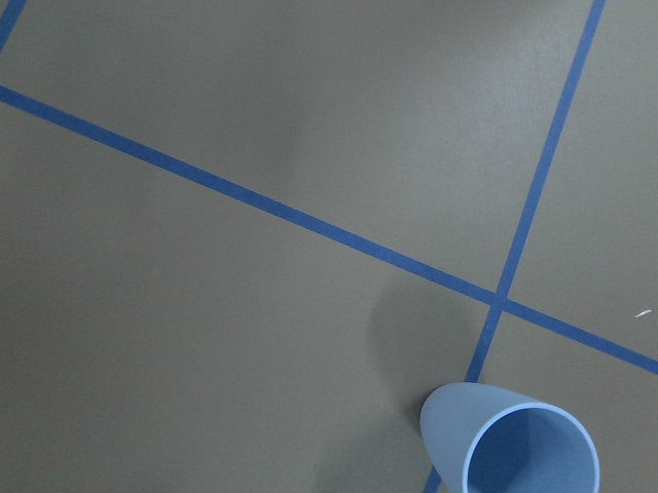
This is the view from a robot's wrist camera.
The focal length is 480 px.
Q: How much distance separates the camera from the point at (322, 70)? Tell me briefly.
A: The point at (322, 70) sits 35.2 centimeters from the camera.
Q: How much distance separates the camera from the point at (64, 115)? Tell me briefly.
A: The point at (64, 115) sits 32.4 centimeters from the camera.
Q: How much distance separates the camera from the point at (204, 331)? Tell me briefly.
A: The point at (204, 331) sits 33.1 centimeters from the camera.
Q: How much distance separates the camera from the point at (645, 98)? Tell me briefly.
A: The point at (645, 98) sits 39.2 centimeters from the camera.
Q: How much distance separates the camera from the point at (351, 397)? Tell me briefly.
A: The point at (351, 397) sits 34.4 centimeters from the camera.
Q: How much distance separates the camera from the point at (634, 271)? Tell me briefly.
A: The point at (634, 271) sits 38.3 centimeters from the camera.
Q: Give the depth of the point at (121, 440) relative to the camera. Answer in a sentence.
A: The distance from the camera to the point at (121, 440) comes out to 31.9 centimeters.
